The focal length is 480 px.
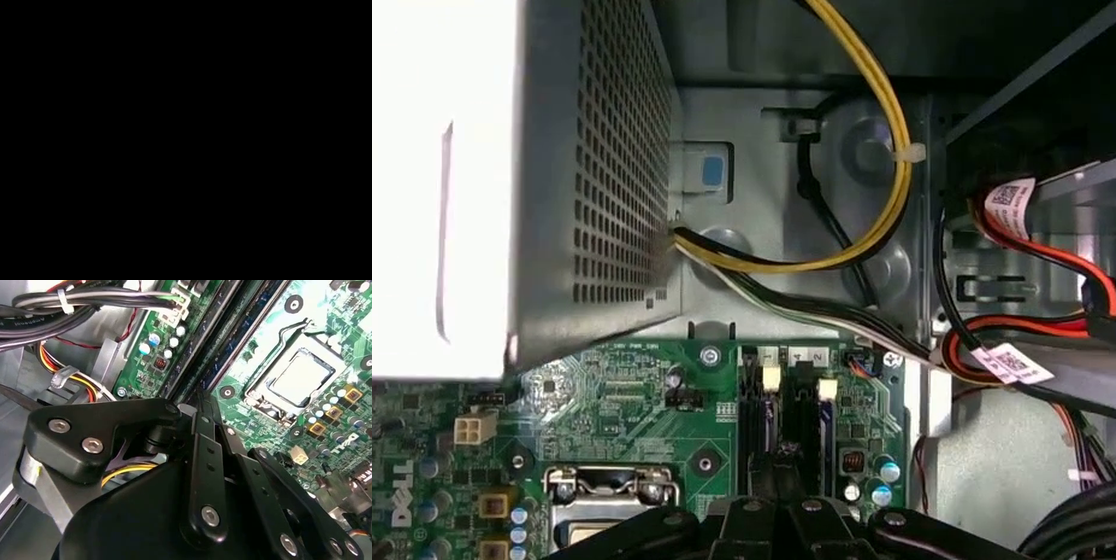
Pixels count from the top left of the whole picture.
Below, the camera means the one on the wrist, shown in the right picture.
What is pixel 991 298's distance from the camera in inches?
7.83

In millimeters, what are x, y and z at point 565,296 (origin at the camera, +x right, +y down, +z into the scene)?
(-25, 2, 67)

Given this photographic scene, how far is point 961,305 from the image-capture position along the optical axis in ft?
0.655

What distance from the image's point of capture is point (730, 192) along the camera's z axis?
0.206 metres

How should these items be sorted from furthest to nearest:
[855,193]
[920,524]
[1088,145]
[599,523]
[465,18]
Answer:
[855,193], [599,523], [1088,145], [920,524], [465,18]

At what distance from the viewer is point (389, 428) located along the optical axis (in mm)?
190

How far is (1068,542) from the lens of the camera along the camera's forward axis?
0.141 m

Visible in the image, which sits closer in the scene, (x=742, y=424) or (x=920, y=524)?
(x=920, y=524)

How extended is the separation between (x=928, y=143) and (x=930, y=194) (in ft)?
0.075

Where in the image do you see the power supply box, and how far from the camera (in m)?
[541, 168], 0.058 m

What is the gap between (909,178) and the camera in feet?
0.442

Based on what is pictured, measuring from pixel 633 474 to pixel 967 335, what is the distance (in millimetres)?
135

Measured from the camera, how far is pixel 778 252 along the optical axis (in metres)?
0.205

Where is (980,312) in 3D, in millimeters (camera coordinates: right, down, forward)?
(99, 14, 198)

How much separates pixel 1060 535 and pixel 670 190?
6.54 inches

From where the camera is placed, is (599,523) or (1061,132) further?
(599,523)

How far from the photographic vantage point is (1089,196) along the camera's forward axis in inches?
5.14

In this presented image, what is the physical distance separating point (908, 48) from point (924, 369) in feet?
0.411
